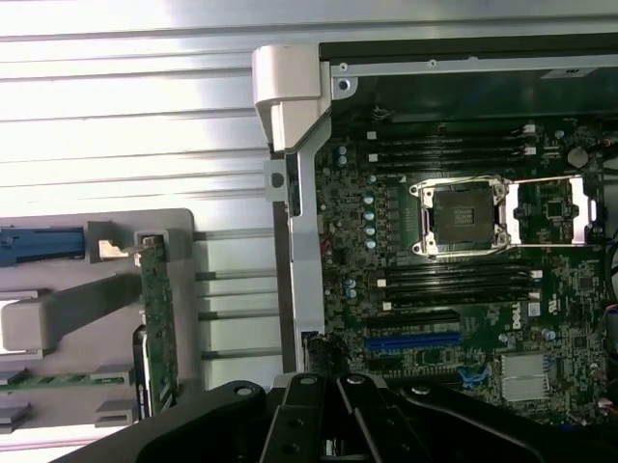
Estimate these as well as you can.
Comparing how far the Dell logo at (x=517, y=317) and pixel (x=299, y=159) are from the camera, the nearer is pixel (x=299, y=159).
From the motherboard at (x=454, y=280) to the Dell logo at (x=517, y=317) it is 7.5 cm.
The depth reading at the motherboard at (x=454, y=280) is 36.3 cm.
